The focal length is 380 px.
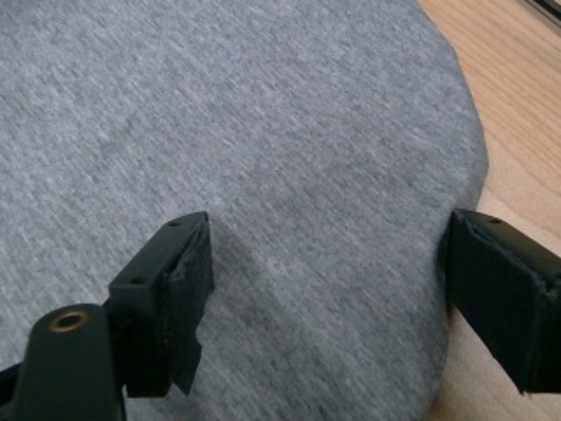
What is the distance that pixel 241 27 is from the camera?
0.120m

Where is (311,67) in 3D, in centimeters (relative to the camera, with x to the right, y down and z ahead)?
(0.9, -4.1, 10.9)

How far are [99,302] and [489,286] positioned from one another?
8.6 centimetres

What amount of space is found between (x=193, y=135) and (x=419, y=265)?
0.066m

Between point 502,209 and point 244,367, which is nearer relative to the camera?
point 244,367

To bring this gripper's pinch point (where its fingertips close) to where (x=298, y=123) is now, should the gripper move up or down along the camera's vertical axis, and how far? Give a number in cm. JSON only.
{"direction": "up", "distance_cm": 3.0}

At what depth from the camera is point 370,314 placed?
84 mm

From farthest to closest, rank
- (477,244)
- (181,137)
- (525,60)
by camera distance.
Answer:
1. (525,60)
2. (181,137)
3. (477,244)

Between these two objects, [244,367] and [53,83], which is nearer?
[244,367]

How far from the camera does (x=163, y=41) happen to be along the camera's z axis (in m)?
0.120

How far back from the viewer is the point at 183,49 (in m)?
0.117

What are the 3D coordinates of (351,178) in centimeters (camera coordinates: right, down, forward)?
(1.8, -0.8, 9.5)

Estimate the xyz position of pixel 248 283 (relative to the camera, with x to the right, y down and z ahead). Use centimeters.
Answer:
(-0.7, 1.7, 8.9)

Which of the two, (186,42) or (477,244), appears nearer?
(477,244)

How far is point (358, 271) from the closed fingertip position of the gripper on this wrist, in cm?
2.6

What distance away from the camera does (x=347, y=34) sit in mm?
115

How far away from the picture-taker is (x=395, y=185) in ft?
0.306

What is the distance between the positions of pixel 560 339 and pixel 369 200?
1.84 inches

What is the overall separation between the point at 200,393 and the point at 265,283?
0.027 m

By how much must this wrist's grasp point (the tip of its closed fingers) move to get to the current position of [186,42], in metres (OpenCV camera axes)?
(-0.042, -0.058, 0.006)

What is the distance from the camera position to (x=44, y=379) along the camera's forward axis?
5.1cm

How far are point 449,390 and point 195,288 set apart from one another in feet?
0.226

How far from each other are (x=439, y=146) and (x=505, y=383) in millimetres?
63

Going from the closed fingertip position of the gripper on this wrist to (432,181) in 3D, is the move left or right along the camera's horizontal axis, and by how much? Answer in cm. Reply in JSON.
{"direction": "right", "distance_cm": 2.4}

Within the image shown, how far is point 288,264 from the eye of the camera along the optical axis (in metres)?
0.089

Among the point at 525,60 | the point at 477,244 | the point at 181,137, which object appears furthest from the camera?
the point at 525,60

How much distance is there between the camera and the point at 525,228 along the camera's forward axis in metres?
0.107
